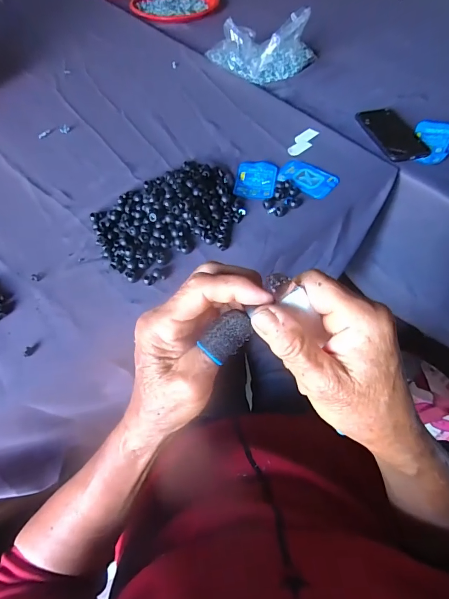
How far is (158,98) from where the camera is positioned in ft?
2.720

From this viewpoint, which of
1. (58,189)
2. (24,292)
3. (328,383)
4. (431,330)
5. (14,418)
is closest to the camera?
(328,383)

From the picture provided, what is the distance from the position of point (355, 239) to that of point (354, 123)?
0.242 metres

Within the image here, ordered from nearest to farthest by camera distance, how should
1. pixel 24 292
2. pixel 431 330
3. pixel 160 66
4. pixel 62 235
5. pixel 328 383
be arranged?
1. pixel 328 383
2. pixel 24 292
3. pixel 62 235
4. pixel 431 330
5. pixel 160 66

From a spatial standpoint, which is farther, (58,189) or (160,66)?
(160,66)

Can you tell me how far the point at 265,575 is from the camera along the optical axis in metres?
0.228

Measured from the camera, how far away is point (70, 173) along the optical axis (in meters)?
0.668

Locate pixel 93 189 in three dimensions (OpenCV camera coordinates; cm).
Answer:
(-22.5, -18.7, 63.8)

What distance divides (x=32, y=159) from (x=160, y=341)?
64.9 centimetres

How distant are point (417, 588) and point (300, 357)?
152 mm

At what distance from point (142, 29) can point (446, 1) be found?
0.977 meters

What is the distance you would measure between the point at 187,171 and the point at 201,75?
1.291 feet

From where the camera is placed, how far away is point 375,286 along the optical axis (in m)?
0.833

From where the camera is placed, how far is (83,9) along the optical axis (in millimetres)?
1150

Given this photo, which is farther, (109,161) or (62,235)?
(109,161)

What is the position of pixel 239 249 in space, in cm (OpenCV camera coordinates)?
(2.2, -7.2, 54.7)

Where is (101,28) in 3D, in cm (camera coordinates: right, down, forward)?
(-34.7, -76.1, 106.8)

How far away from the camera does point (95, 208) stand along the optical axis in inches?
23.80

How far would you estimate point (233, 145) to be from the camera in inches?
27.57

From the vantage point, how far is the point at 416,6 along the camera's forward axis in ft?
3.749

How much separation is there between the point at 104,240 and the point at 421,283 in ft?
1.960

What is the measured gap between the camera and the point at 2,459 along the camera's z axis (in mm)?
468

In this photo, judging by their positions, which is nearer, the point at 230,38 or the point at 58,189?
the point at 58,189
